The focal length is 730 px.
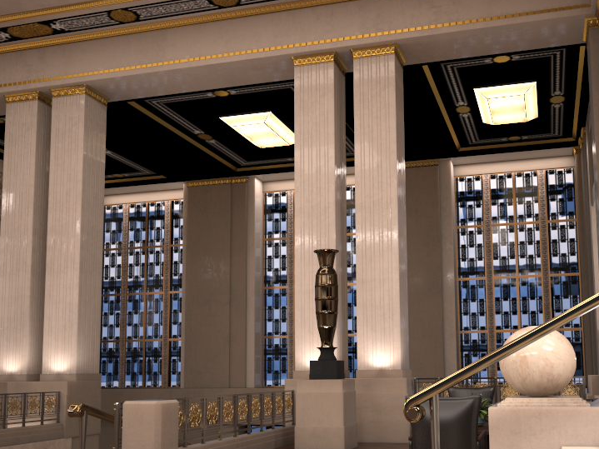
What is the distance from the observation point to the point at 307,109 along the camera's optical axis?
12.5 meters

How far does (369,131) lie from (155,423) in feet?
22.6

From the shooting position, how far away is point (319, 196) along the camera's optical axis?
12089 millimetres

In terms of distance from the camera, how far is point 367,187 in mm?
11840

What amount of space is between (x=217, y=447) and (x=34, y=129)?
823 centimetres

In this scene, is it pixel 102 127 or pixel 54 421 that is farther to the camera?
pixel 102 127

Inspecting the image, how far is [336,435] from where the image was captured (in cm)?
961

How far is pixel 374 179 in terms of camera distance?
38.8 ft

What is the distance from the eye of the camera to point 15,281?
45.1ft

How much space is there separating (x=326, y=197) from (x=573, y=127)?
7.44m

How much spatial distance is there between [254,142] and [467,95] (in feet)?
16.6

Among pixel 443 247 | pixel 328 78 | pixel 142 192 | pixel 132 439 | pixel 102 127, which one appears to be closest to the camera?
pixel 132 439

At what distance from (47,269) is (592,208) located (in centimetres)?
1087

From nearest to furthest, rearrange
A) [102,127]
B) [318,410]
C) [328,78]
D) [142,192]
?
[318,410] < [328,78] < [102,127] < [142,192]

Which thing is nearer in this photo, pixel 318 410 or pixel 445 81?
pixel 318 410

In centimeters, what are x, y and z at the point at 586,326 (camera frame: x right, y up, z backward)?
(664, -234, -1651)

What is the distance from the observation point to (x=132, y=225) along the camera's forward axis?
21768mm

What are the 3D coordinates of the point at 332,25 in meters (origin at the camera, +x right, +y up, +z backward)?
(0.56, 3.27, -12.40)

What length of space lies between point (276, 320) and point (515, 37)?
413 inches

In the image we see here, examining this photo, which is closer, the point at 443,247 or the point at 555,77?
the point at 555,77

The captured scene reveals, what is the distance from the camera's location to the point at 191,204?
20515 millimetres

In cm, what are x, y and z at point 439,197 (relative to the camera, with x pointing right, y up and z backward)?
(351, 69, -1831)

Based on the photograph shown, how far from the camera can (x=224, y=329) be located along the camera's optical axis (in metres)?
19.5
